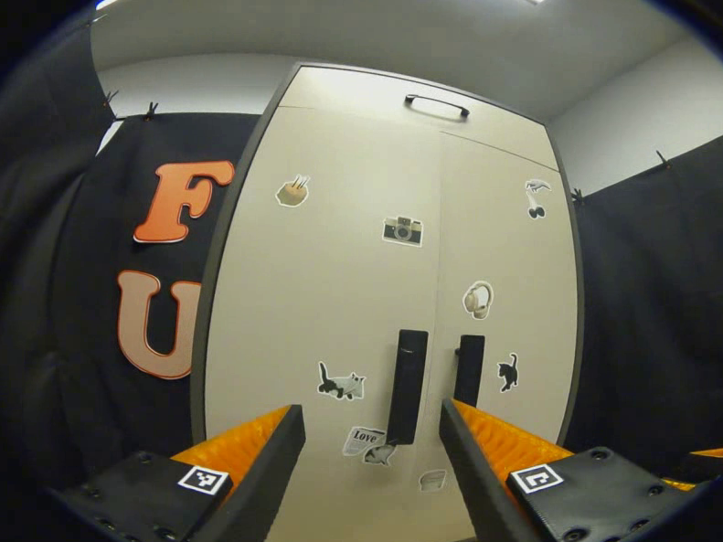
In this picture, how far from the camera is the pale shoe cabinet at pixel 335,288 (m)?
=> 0.309
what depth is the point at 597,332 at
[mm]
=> 738
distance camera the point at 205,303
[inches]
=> 11.2
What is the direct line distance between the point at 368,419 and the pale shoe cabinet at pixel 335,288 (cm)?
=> 16.8
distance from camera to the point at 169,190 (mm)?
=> 705
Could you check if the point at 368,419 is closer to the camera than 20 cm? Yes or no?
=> no
